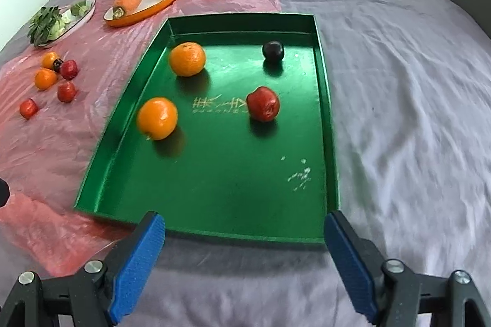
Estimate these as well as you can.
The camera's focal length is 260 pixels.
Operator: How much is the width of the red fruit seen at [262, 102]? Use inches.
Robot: 1.2 inches
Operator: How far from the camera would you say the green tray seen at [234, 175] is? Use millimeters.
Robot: 226 millimeters
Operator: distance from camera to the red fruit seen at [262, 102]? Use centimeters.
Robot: 23.6 centimeters
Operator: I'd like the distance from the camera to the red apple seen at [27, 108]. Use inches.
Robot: 12.1 inches
